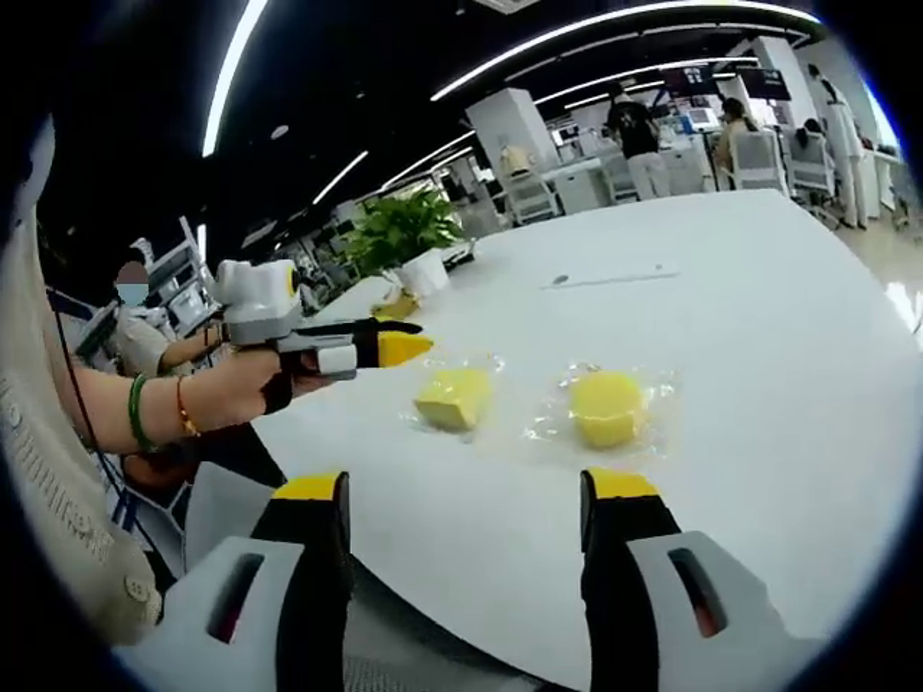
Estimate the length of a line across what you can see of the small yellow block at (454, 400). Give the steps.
Real span ~ 9.7 cm
Edges: (416, 400), (488, 400)
Span in pixels = 488 - 416 = 72 px
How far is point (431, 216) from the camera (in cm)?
83.3
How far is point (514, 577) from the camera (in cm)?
19.2
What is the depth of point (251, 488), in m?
0.326
